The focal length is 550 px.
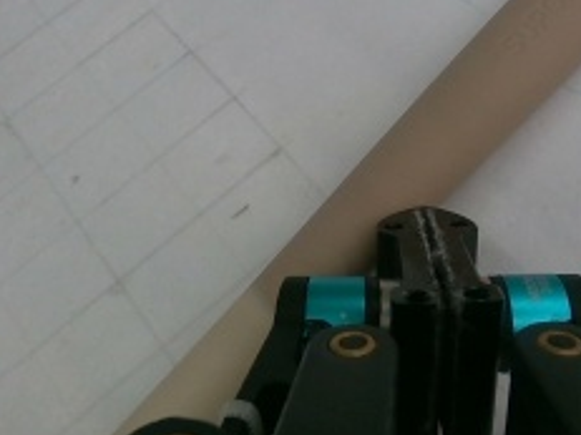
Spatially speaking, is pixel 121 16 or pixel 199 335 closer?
pixel 199 335

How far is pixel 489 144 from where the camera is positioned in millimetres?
114

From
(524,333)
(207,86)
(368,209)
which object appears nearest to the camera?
(524,333)

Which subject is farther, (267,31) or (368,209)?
(267,31)

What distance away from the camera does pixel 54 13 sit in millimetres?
164

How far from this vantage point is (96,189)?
0.140 m

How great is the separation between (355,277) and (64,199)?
8.7cm

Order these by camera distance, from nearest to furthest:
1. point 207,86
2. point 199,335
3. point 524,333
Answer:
point 524,333, point 199,335, point 207,86

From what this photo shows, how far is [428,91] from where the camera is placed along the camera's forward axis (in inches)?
4.27

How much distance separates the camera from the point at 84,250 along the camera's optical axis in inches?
5.30

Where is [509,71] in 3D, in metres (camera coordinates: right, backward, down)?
(0.047, -0.112, -0.031)

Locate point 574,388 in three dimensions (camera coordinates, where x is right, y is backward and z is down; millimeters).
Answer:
(32, -57, 19)

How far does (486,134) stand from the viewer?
4.42 inches

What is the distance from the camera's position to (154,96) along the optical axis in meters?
0.145

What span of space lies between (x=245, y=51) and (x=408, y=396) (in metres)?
0.101

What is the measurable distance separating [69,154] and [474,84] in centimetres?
10.0

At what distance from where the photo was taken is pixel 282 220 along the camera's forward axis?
0.125 metres

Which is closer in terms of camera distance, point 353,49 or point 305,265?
point 305,265

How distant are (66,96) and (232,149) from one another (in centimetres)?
5.0

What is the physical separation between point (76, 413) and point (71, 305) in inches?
0.94

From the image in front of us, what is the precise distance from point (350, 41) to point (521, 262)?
69 millimetres

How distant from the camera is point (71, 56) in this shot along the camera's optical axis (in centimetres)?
15.7

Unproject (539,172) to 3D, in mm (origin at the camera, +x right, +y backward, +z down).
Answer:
(54, -114, -10)
